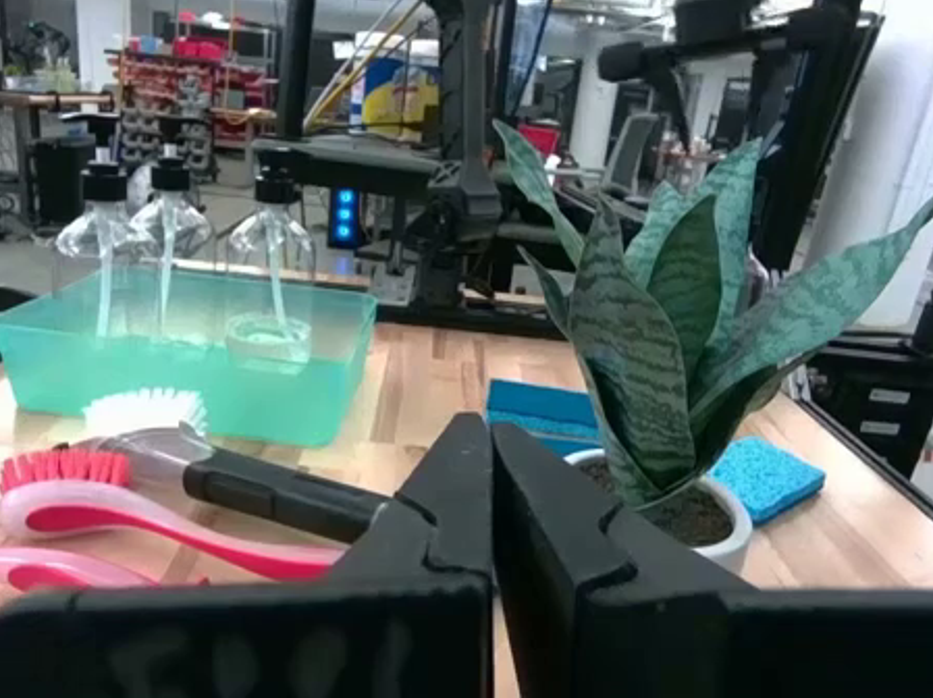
If someone slid the blue sponge at (x=771, y=480) farther out on the gripper's same side, would it move left or right as seen by the camera?
=> right
Stretching a string straight from the camera to each, which of the plant at (x=688, y=356) or the blue sponge at (x=771, y=480) needs less string?
=> the plant
With col = 1 - int(2 * x / width), which index would the plant at (x=688, y=356) get, column 0 or column 1?
=> column 0
Trimming one side off the image so that the plant at (x=688, y=356) stays in, which side goes, the right or left?
=> left
